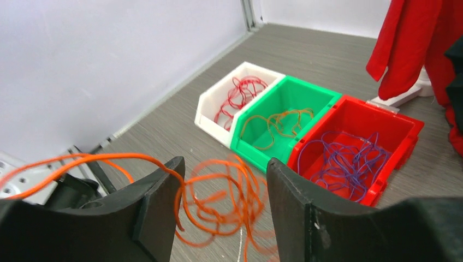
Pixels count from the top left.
> How far would the fingers have to move in a straight line to touch the white plastic bin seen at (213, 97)? Measure in cm.
38.2 centimetres
